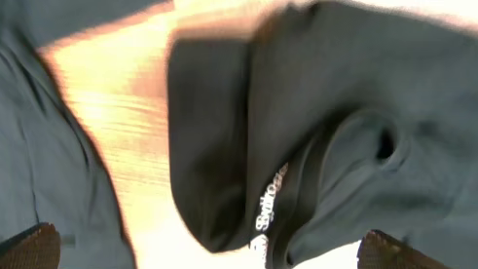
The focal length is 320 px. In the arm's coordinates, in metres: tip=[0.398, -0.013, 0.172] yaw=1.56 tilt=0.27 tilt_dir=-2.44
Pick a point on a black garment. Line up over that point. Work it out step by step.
Black garment: at (367, 96)
Going straight down, the gripper lands at: (246, 125)
Error right in the picture ≈ 0.087 m
Error up in the picture ≈ 0.024 m
Picture right, in the arm's axes = (cos(yaw), sin(yaw)) = (cos(1.56), sin(1.56)) = (0.011, 1.000)
Picture up, in the arm's axes = (-sin(yaw), cos(yaw)) = (-1.000, 0.011)
Move = error right * picture right + error up * picture up = 0.087 * (0.011, 1.000) + 0.024 * (-1.000, 0.011) = (-0.023, 0.087) m
Goal = tip + move = (0.398, -0.013) + (-0.023, 0.087) = (0.375, 0.074) m
Distance to move = sqrt((-0.023)^2 + 0.087^2) = 0.090 m
Lined up before moving (within 0.02 m)? 0.090 >= 0.02, so no
